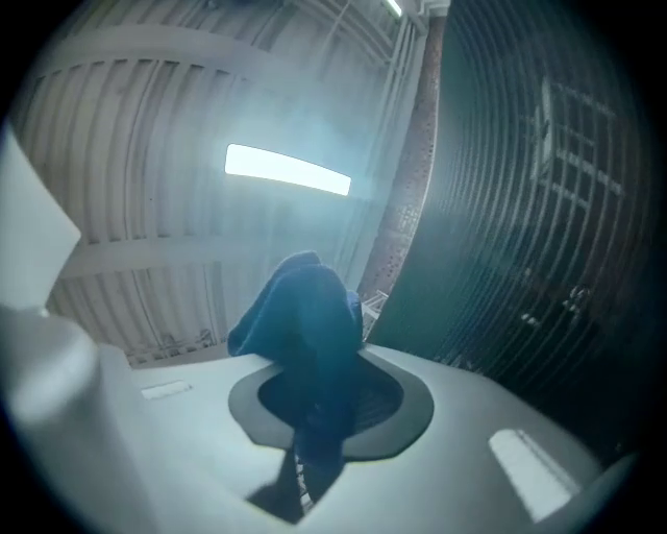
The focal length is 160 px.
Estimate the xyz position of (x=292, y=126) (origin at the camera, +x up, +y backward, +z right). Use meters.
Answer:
(1.460, -1.322, -0.454)

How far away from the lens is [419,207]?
1.816m

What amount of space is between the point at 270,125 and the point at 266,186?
2.045ft

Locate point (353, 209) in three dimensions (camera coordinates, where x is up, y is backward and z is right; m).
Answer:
(0.739, -2.026, 0.248)

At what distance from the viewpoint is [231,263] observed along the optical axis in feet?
5.262

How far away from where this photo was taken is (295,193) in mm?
1757

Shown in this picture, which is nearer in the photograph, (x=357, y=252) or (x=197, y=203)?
(x=197, y=203)

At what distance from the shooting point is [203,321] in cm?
157.9

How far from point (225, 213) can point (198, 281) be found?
0.794 m

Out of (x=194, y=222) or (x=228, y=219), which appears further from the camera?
(x=228, y=219)

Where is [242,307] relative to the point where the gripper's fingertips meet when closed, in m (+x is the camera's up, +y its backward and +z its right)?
(-0.534, -1.834, -1.268)

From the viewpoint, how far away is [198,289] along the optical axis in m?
1.413

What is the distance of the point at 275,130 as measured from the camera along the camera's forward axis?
1.244m

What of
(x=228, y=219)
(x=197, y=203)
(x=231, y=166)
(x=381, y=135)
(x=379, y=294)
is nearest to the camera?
(x=231, y=166)

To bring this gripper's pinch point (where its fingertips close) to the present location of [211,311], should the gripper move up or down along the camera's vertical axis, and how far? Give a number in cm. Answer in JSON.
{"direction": "down", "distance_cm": 52.9}

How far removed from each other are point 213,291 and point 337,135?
247.0 centimetres

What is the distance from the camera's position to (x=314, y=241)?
6.651 ft

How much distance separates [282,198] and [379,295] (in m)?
1.906

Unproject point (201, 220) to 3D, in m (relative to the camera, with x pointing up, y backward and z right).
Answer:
(0.413, -1.192, -1.257)

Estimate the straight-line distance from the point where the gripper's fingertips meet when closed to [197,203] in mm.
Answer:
1700

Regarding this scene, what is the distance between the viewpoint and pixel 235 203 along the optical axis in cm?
135.0

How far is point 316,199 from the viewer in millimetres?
2001

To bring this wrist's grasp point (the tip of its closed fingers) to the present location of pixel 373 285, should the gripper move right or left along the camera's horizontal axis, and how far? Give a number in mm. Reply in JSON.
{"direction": "right", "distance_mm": 619}

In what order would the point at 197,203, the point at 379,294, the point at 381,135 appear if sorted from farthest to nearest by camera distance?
the point at 379,294 → the point at 381,135 → the point at 197,203

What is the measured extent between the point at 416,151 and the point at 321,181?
148.5 cm

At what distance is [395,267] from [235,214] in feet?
6.874
